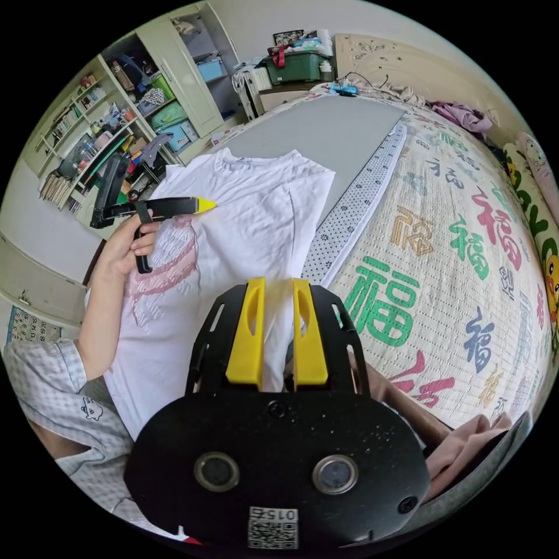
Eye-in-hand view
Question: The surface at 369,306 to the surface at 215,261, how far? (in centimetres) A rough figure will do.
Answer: 21 cm

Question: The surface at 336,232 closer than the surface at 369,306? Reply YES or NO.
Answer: NO

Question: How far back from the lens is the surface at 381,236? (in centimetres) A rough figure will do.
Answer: 19 cm

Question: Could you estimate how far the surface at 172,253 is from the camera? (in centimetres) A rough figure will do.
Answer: 26 cm

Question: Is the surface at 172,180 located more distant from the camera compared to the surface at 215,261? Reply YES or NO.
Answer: YES

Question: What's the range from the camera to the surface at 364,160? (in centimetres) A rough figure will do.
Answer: 24 cm

